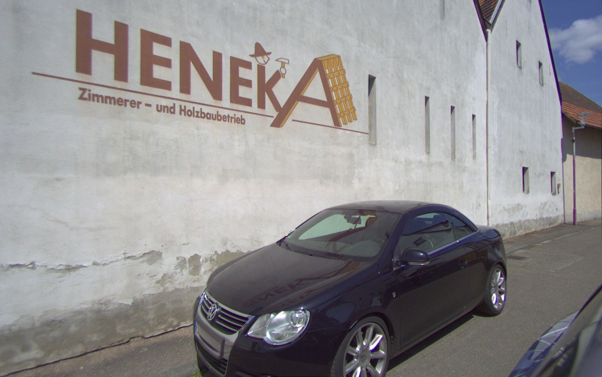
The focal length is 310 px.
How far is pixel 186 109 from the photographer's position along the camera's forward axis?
357 cm

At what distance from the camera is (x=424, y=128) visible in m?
6.85

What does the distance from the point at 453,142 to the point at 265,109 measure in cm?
567

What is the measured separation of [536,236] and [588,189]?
29.6 ft

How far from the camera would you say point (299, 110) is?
15.4 feet

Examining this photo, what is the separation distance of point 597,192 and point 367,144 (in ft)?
59.8

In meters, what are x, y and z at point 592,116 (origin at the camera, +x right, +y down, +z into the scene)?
(14.92, -3.30, 15.72)

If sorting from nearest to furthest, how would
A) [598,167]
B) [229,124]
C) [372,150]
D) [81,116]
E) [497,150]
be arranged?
[81,116] < [229,124] < [372,150] < [497,150] < [598,167]

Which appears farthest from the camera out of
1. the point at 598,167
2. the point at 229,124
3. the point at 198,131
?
the point at 598,167

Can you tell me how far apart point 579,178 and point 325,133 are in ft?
56.1

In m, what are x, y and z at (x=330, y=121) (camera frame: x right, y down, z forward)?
(0.54, -1.00, 5.06)

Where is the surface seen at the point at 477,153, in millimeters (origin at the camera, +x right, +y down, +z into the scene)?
(4950, -819, 8561)

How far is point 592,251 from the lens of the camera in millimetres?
7694

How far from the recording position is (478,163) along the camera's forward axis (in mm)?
8530

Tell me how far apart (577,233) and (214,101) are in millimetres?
13514

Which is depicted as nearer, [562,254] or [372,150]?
[372,150]

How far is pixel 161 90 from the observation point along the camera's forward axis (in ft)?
11.4

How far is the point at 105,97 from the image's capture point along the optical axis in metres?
3.08

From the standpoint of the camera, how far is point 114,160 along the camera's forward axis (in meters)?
3.15

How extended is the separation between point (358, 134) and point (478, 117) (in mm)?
5102

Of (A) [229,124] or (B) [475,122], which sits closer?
(A) [229,124]

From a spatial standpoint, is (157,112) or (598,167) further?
(598,167)

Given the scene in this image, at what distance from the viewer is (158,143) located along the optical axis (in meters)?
3.41
